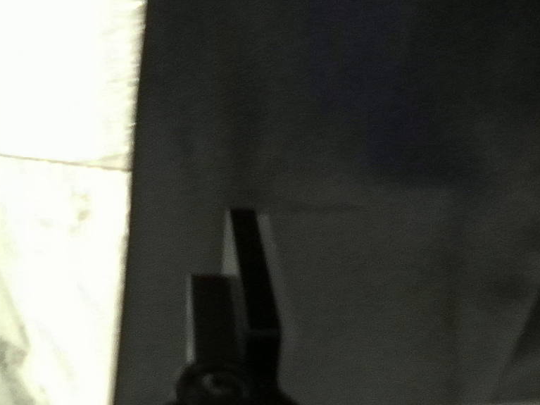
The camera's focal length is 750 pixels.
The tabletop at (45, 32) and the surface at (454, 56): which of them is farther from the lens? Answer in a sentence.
Between the tabletop at (45, 32) and the surface at (454, 56), the more distant from the lens is the tabletop at (45, 32).

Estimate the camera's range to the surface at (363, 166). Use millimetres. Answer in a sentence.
The depth of the surface at (363, 166) is 201 millimetres.

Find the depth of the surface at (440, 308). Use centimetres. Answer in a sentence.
From the lens, the surface at (440, 308) is about 21.3 centimetres away.

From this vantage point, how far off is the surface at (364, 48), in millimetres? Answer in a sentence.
The surface at (364, 48) sits 187 millimetres from the camera.

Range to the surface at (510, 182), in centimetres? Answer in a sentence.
In camera coordinates, the surface at (510, 182) has a depth of 19.3 centimetres.

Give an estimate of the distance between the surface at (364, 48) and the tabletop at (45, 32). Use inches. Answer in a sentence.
A straight line from the surface at (364, 48) to the tabletop at (45, 32) would be 3.5 inches long.

